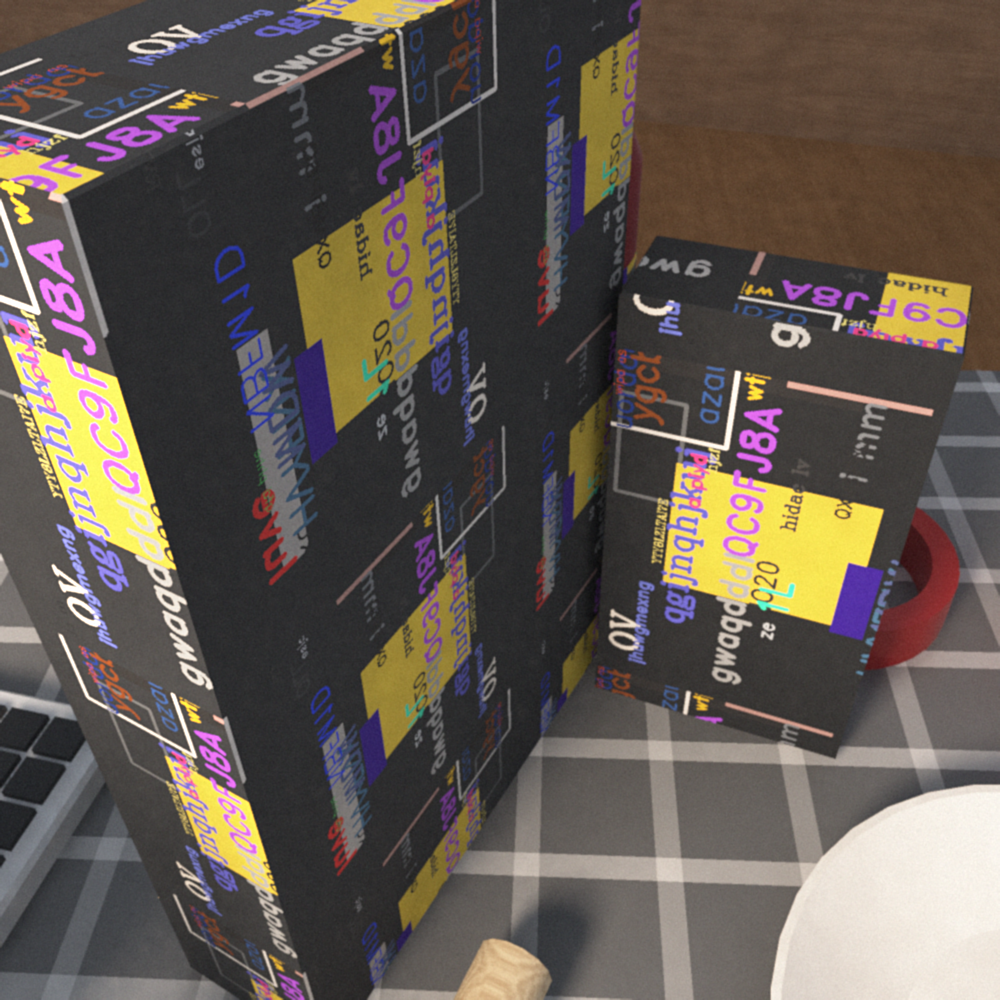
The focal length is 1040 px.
Pixel (872, 129) and the box at (765, 479): which one is nearer to the camera? Format: JSON
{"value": "box at (765, 479)"}
Pixel (655, 798) and pixel (182, 765): which one is nearer to the camera? Format: JSON
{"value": "pixel (182, 765)"}
Pixel (784, 65) and pixel (364, 67): which one is nearer to the camera? Format: JSON
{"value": "pixel (364, 67)"}
Pixel (455, 709) and pixel (934, 640): which one is nearer to the camera? Format: JSON
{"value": "pixel (455, 709)"}
